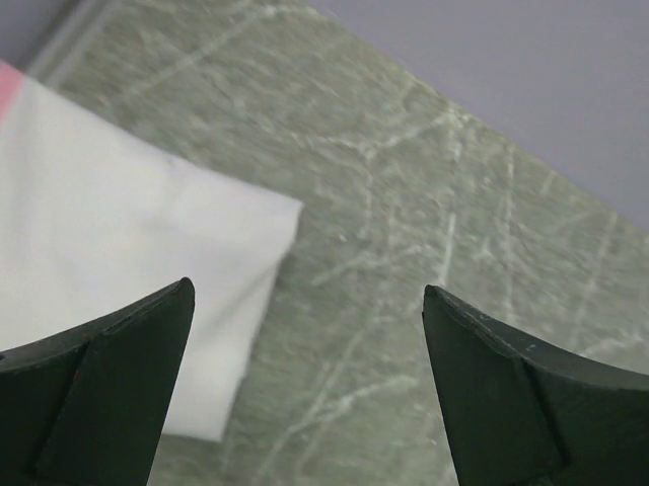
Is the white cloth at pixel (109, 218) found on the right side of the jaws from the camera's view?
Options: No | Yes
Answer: No
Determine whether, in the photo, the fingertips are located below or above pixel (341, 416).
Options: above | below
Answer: above
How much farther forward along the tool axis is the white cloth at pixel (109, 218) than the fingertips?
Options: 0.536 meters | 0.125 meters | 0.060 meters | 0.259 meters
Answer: 0.125 meters
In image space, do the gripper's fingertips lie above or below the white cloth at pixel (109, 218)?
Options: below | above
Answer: below
